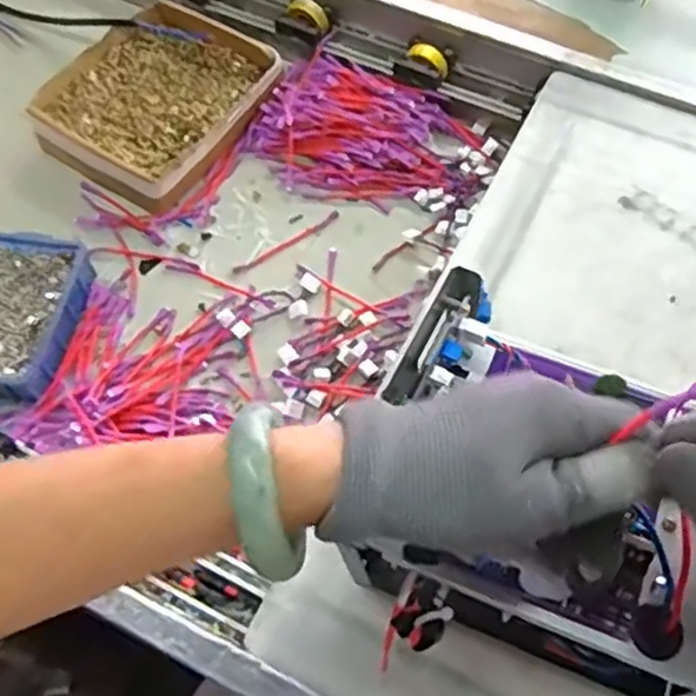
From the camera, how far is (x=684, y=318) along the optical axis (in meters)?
0.609

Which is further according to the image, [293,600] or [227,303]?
[227,303]

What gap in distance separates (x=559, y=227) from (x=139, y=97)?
0.479m

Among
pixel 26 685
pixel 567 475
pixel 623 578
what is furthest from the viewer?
pixel 26 685

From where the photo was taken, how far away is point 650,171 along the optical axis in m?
0.687

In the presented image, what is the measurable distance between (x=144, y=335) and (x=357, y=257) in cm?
21.2

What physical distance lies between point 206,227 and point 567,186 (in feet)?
1.171

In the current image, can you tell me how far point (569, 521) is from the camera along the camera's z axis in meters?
0.293

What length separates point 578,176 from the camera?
2.256 feet

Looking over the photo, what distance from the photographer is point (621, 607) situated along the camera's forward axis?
1.261ft

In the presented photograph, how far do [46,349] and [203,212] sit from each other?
0.679ft

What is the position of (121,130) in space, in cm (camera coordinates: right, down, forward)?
(-23.6, -23.1, 81.6)

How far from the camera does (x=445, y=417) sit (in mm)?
304

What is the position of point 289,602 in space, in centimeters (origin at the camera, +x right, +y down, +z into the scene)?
(-3.8, 17.1, 54.4)

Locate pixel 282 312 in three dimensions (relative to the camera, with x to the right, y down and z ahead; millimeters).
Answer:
(-61, -35, 731)

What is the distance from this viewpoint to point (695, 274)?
2.057ft

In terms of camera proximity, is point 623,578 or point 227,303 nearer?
point 623,578

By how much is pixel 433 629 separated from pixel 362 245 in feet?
1.328

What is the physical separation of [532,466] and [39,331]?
0.543 meters

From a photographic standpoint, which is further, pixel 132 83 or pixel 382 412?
pixel 132 83

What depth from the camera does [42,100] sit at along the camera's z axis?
836 mm

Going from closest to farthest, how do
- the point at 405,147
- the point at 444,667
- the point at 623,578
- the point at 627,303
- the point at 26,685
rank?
1. the point at 623,578
2. the point at 444,667
3. the point at 627,303
4. the point at 405,147
5. the point at 26,685

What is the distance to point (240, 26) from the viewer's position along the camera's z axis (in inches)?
34.27
